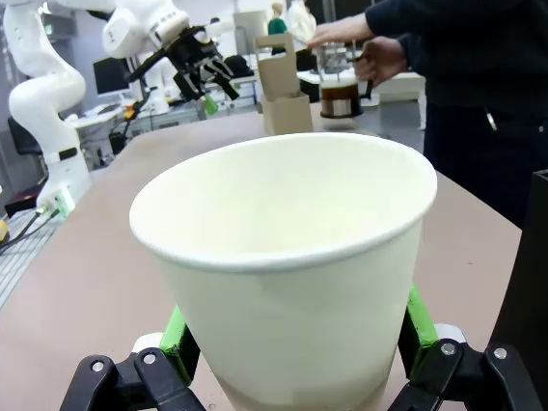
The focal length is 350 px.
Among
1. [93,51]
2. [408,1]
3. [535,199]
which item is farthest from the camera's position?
[93,51]

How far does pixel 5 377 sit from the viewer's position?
0.220m

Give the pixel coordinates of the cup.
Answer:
(289, 265)

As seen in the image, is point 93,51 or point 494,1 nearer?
point 494,1

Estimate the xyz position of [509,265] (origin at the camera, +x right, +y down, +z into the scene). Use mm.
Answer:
(222, 57, 277)

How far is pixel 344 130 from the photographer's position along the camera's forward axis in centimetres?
74.7

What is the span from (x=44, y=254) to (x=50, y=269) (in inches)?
2.18

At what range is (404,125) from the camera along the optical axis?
3906 millimetres

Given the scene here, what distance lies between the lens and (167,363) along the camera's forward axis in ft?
0.303

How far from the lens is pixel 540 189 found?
125mm

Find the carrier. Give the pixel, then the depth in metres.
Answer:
(284, 101), 0.686 metres

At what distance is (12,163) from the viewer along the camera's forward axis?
3159 mm

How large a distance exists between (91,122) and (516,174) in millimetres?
2452

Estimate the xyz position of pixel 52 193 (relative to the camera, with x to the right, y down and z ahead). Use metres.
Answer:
(-0.605, -0.032, 0.830)

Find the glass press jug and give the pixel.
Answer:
[341,93]

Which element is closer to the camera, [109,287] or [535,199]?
[535,199]

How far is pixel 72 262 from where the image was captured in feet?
1.285

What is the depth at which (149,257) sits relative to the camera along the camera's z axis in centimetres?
38.6

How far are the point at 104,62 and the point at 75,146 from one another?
2.650 m

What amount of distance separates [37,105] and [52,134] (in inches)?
3.71
